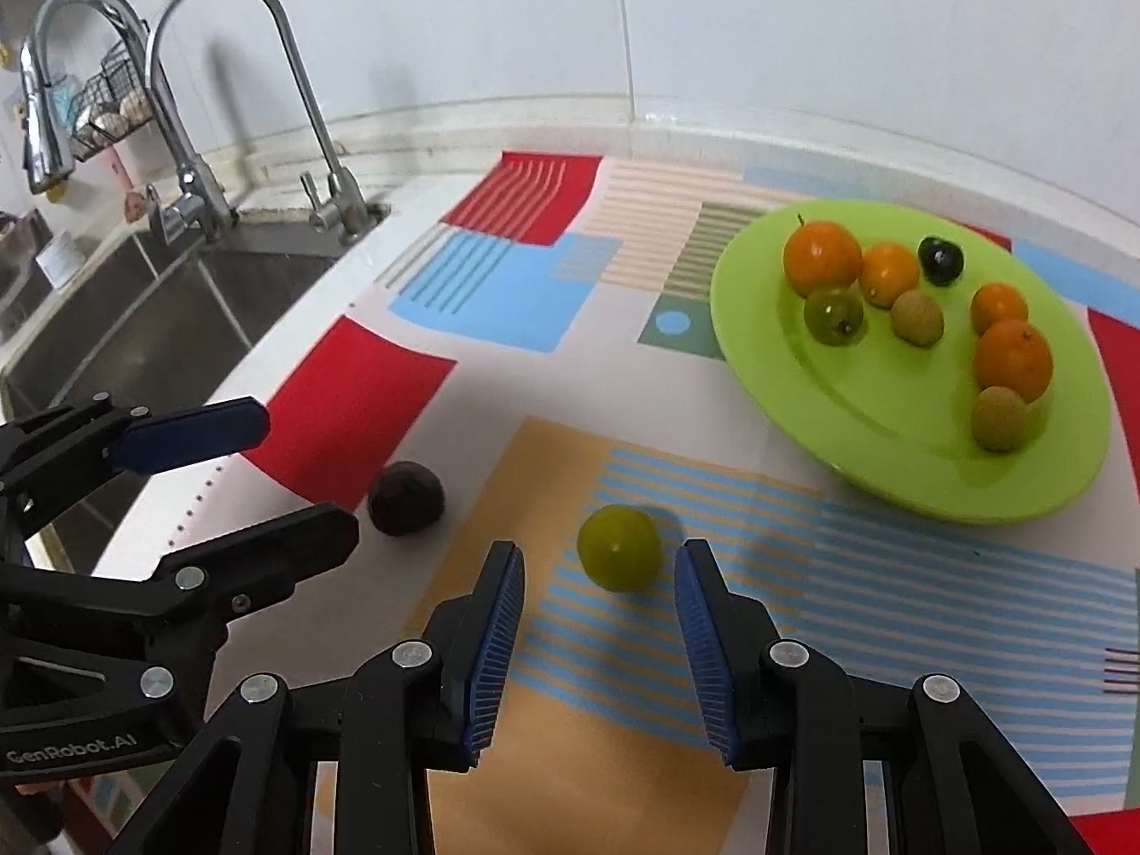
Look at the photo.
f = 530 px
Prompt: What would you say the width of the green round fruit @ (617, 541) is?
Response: 2.7 centimetres wide.

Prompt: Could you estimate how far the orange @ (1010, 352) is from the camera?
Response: 17.7 centimetres or so.

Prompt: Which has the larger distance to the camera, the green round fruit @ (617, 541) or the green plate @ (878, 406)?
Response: the green plate

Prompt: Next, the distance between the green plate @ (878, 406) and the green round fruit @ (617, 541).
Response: My estimate is 12.8 centimetres.

